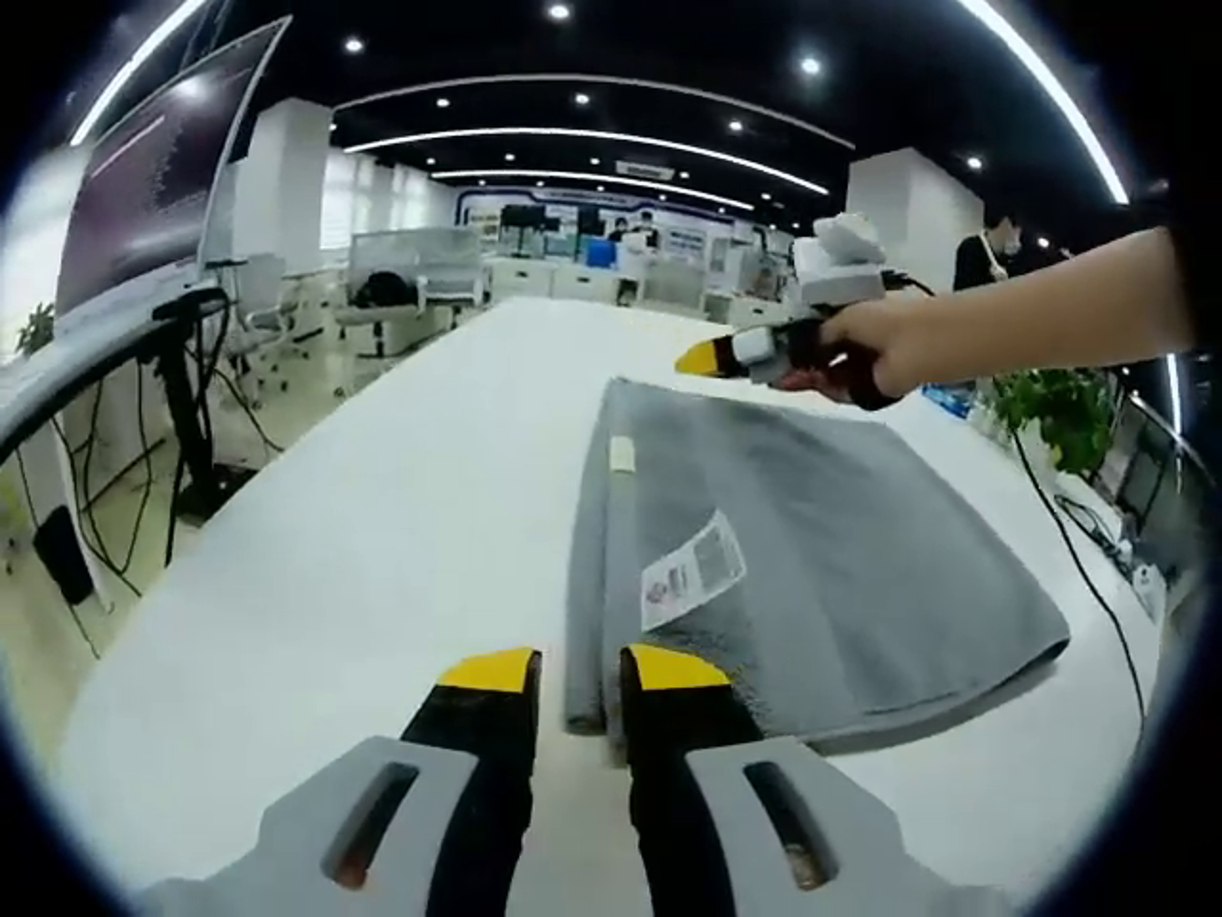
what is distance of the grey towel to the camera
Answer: About 15.7 centimetres
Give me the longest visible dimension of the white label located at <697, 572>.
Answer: About 4.5 centimetres
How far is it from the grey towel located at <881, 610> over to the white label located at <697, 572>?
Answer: About 11.1 centimetres
